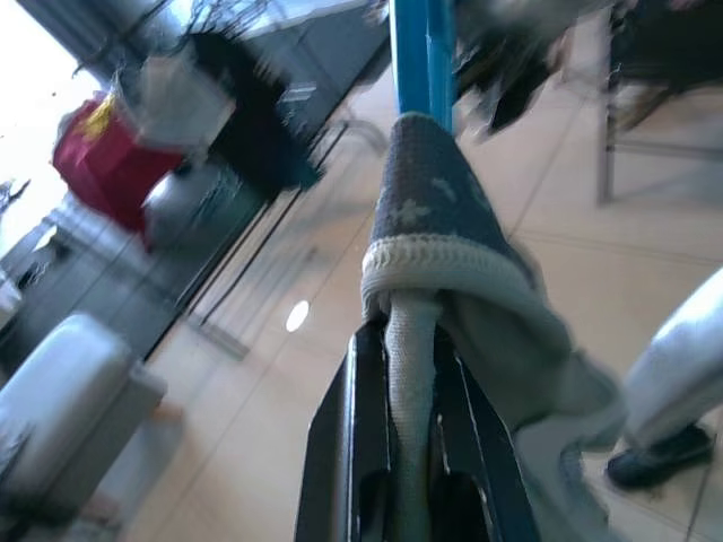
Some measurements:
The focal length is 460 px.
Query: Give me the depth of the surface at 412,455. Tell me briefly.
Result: Relative to the camera, the surface at 412,455 sits at a depth of 7.0 cm.
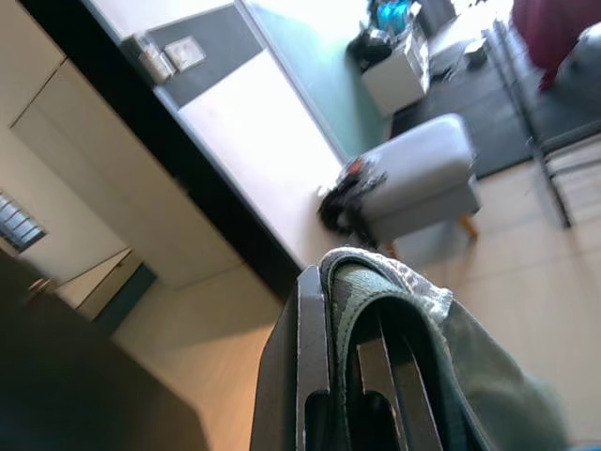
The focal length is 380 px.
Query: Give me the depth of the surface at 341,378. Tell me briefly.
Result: Relative to the camera, the surface at 341,378 sits at a depth of 6.7 cm.
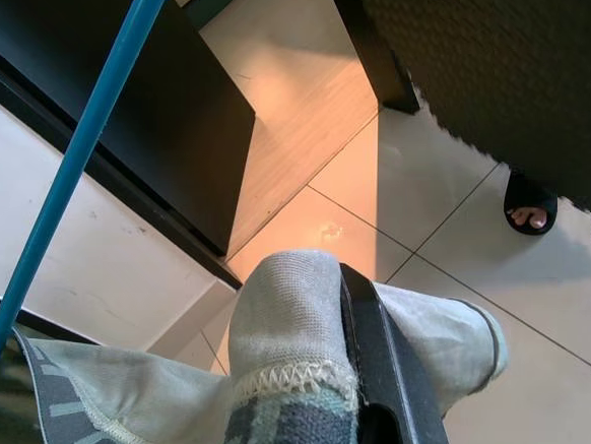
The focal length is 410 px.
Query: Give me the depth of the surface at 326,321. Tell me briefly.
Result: Relative to the camera, the surface at 326,321 sits at a depth of 7.4 cm.
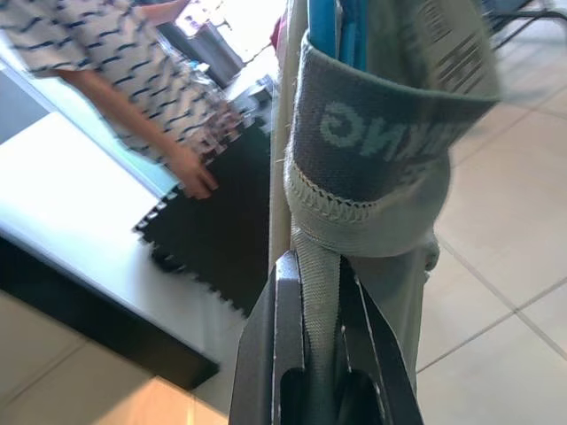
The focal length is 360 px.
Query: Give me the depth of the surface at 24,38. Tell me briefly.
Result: Relative to the camera, the surface at 24,38 sits at a depth of 81.2 cm.
